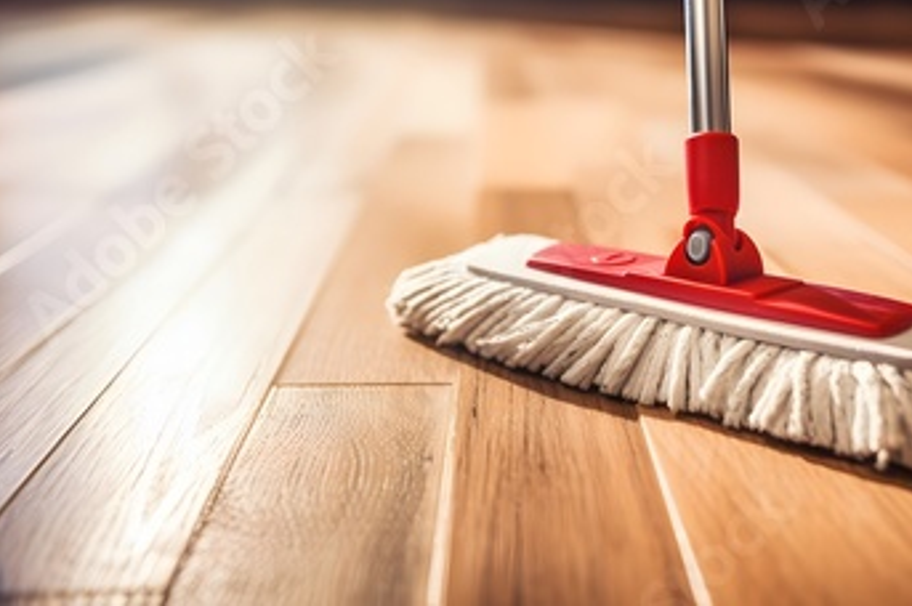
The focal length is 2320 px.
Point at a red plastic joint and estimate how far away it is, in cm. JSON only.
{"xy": [713, 216], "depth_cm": 150.6}
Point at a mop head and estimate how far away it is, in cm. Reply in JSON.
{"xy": [745, 365], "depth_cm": 142.8}
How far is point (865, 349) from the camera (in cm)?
137.5
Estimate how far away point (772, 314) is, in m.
1.43
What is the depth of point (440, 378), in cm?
154.0
